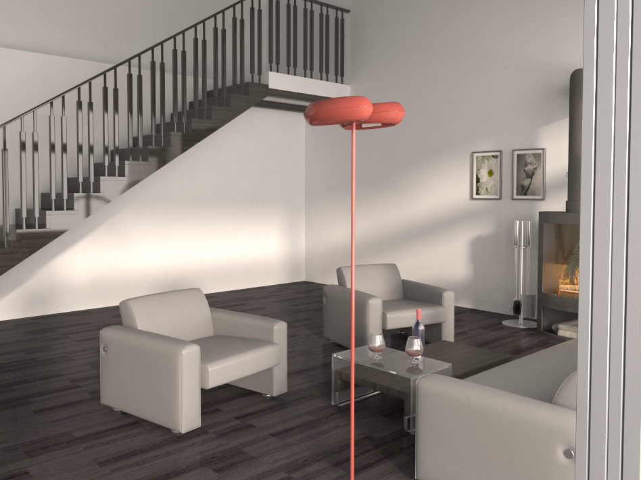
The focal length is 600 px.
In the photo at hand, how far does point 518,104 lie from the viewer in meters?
6.78

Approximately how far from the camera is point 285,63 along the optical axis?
9.78 metres

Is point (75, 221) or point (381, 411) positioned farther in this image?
point (75, 221)

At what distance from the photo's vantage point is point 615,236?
1405 millimetres

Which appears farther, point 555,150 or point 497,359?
point 555,150

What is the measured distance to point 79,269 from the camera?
7224 mm

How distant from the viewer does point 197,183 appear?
27.0 feet

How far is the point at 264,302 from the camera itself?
7816 mm

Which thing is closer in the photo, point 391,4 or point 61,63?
point 61,63

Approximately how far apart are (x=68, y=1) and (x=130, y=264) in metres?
3.62

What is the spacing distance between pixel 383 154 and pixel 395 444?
214 inches

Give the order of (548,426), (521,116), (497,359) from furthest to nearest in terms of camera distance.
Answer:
(521,116)
(497,359)
(548,426)

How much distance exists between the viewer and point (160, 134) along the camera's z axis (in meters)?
6.79

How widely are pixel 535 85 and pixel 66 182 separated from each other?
16.9 feet

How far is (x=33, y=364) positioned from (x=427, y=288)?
3.48 m

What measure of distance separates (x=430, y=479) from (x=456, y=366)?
4.24ft

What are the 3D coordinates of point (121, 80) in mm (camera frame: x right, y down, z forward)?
(-2481, -1989, 7408)

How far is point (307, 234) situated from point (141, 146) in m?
3.60

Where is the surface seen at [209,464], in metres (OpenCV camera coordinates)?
(-0.58, 1.18, 3.19)

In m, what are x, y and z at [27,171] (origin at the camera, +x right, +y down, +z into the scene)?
(-3.30, -0.78, 6.75)

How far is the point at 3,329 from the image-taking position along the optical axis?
6246mm

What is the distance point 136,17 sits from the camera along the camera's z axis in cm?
853

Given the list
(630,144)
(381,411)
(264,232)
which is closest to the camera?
(630,144)
